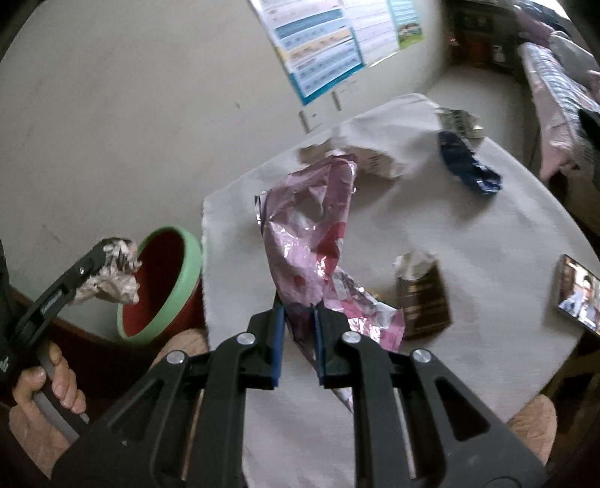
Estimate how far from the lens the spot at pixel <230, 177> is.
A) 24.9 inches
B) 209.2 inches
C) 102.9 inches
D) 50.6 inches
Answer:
A) 24.9 inches
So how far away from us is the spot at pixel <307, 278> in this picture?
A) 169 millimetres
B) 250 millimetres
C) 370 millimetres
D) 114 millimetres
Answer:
D) 114 millimetres
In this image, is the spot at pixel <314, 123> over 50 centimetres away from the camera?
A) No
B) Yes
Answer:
B) Yes
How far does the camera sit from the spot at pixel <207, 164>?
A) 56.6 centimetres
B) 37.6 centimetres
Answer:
A) 56.6 centimetres
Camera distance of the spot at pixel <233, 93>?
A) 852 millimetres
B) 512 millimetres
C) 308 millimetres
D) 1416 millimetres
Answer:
B) 512 millimetres
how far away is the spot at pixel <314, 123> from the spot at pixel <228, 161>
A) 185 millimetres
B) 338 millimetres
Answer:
B) 338 millimetres
